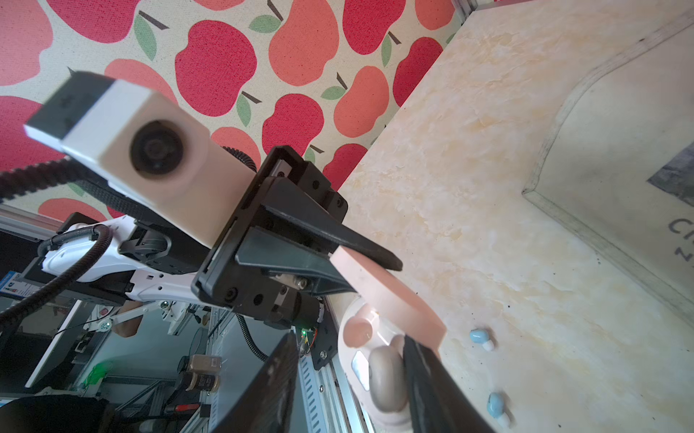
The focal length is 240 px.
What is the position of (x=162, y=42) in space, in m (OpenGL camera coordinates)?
(-0.370, 0.308, -0.479)

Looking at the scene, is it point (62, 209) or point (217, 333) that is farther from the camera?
point (217, 333)

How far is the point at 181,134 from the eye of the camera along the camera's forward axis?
0.095 meters

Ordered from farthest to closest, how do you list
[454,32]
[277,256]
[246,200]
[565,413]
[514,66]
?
1. [454,32]
2. [514,66]
3. [565,413]
4. [246,200]
5. [277,256]

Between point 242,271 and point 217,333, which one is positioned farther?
point 217,333

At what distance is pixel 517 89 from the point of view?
0.422 metres

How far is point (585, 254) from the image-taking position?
268 millimetres

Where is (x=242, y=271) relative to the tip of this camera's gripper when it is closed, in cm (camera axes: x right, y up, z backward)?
(-6.0, 1.8, -3.9)

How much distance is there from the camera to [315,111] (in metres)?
0.647

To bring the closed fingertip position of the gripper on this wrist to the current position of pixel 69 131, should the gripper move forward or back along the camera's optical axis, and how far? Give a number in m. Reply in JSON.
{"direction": "back", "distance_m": 0.018}

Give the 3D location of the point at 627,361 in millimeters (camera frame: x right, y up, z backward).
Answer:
(250, -128, -217)

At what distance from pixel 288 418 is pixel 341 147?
0.676m

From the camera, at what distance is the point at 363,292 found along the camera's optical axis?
0.285 feet

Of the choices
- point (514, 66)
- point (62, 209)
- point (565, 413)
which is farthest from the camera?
point (62, 209)

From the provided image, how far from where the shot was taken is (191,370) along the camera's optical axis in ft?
2.233

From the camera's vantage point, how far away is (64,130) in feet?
0.256

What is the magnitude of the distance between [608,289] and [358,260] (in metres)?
0.302

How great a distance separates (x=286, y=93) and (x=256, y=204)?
54.4 centimetres

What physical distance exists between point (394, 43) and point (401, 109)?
6.38 inches

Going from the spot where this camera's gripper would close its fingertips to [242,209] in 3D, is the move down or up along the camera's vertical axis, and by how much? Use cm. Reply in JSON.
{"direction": "up", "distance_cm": 5.0}

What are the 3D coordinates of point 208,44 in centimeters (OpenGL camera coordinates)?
(-29.4, 32.0, -50.6)

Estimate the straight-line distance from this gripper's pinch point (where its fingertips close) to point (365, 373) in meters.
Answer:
0.022

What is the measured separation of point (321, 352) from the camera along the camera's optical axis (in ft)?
1.532

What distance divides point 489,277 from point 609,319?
0.111 meters

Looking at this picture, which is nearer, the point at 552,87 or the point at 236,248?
the point at 236,248

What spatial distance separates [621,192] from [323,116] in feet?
1.922

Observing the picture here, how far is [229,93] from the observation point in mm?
559
